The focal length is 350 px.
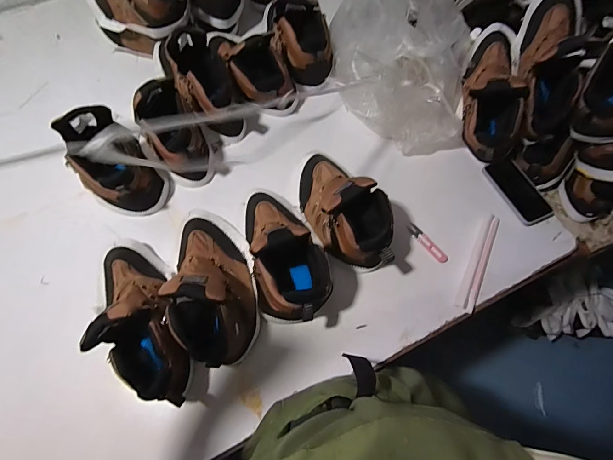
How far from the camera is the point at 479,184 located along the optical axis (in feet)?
2.528

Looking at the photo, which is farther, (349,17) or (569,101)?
(349,17)

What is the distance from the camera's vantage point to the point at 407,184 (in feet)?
2.524

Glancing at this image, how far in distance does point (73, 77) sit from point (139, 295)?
688 mm

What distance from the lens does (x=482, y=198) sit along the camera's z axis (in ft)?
2.469

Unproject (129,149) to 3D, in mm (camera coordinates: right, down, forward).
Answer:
(-158, -71, 310)

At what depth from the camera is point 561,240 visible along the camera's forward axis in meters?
0.726

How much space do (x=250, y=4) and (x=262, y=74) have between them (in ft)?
1.229

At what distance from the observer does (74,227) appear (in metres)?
0.701

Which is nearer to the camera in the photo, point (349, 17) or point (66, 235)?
point (66, 235)

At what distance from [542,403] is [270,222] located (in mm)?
1311

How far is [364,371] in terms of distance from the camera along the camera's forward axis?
17.90 inches

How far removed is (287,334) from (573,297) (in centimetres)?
119.5

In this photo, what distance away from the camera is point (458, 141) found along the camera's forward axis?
814 millimetres

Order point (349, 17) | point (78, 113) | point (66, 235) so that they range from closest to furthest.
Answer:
point (78, 113), point (66, 235), point (349, 17)

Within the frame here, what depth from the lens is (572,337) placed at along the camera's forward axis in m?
1.326

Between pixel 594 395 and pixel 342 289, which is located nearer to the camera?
pixel 342 289

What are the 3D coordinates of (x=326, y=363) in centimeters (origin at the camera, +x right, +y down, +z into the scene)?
(3.5, 24.0, 62.4)

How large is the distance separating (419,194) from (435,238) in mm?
106

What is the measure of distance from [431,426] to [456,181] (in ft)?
2.047

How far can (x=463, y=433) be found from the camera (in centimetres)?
25.6

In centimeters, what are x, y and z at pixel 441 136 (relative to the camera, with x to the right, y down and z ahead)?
(29.0, -20.1, 74.6)

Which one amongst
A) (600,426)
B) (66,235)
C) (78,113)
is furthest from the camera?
(600,426)
